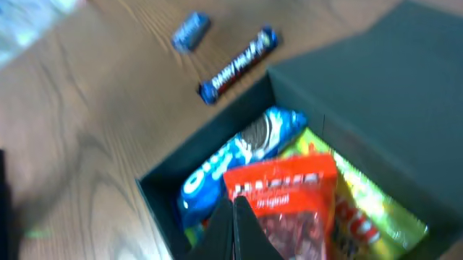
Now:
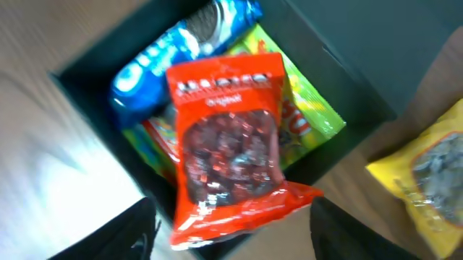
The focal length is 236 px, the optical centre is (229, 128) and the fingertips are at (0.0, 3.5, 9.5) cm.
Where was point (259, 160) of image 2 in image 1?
out of view
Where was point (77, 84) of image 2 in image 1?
[154, 187]
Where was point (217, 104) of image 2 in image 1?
[266, 205]
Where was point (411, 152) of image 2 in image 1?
out of view
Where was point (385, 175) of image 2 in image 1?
out of view
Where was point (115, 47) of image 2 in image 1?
[186, 156]
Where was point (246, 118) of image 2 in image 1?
[295, 221]
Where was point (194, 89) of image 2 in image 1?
[248, 190]
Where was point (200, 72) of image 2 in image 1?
[252, 175]
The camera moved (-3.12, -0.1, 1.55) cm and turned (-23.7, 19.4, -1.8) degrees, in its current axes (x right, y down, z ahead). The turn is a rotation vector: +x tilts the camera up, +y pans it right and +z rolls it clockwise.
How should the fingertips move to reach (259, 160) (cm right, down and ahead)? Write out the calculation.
Match in image 1: out of view, so can't triangulate
Depth ≈ 15.5 cm
Right of the camera = (x - centre x) × depth / focal length = (259 - 229) × 15.5 / 236 = 2.0 cm
Down from the camera = (y - centre y) × depth / focal length = (160 - 128) × 15.5 / 236 = 2.1 cm
Offset = (right, down, depth) - fingertips = (2.0, 2.1, 15.5) - (0.0, 3.5, 9.5) = (2.0, -1.4, 6.0) cm
If I closed now, would that point be between the fingertips? no
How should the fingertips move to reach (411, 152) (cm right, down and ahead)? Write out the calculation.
Match in image 1: out of view, so can't triangulate
Depth ≈ 23.6 cm
Right of the camera ≈ 18.5 cm
Down from the camera ≈ 2.4 cm
Offset = (right, down, depth) - fingertips = (18.5, 2.4, 23.6) - (0.0, 3.5, 9.5) = (18.5, -1.1, 14.1) cm
If I closed now, would that point be between the fingertips? no
